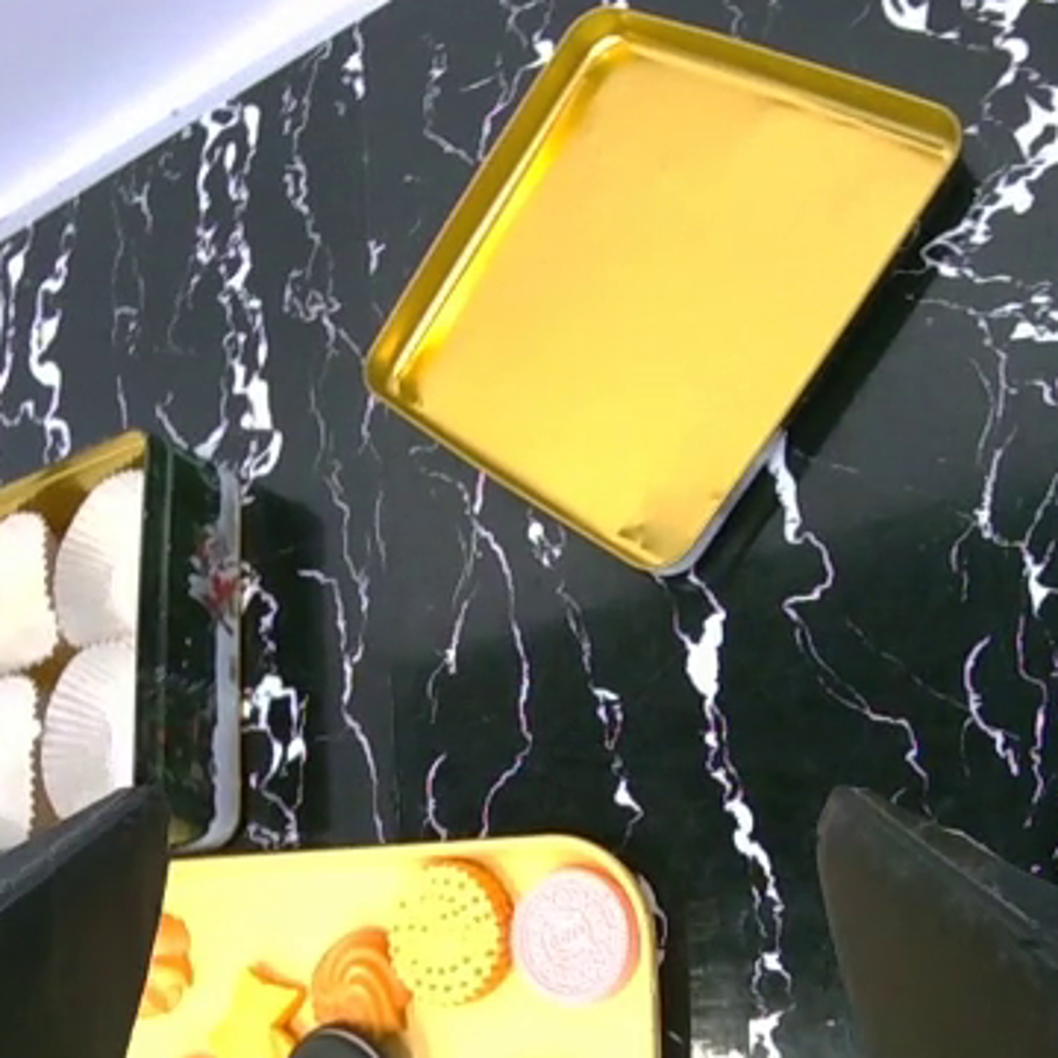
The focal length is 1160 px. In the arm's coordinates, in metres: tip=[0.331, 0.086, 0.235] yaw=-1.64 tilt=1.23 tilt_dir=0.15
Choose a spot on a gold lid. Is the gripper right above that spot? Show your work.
Gold lid: at (668, 274)
Where the gripper would land: (906, 928)
Offset right in the picture ≈ -0.057 m
Offset up in the picture ≈ 0.234 m
Picture right, in the arm's axes = (cos(yaw), sin(yaw)) = (cos(-1.64), sin(-1.64)) = (-0.069, -0.998)
Picture up, in the arm's axes = (-sin(yaw), cos(yaw)) = (0.998, -0.069)
Move = offset right · picture right + offset up · picture up = -0.057 · (-0.069, -0.998) + 0.234 · (0.998, -0.069) = (0.237, 0.041) m
New position = tip + move = (0.331, 0.086) + (0.237, 0.041) = (0.568, 0.127) m
Distance to move = √(0.237² + 0.041²) = 0.241 m
Lined up (within 0.02 m)? 0.241 ≥ 0.02, so no
